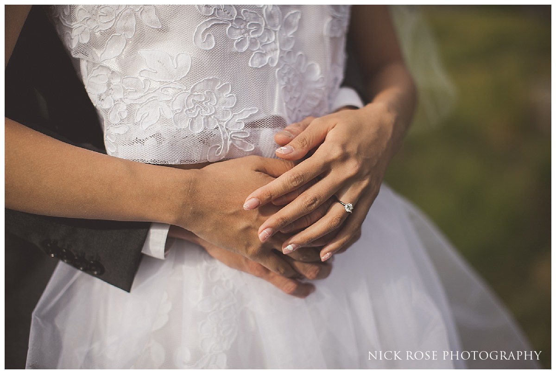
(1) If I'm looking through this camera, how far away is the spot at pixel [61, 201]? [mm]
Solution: 566 millimeters.
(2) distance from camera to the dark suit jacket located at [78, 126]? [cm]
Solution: 61.8 centimeters.
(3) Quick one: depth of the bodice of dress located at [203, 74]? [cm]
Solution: 58.8 centimeters.
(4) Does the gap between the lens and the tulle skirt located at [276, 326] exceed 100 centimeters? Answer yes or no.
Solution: No.
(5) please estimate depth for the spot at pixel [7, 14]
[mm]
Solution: 556 millimeters.
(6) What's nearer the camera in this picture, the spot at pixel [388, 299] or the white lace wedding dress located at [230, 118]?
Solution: The white lace wedding dress located at [230, 118].
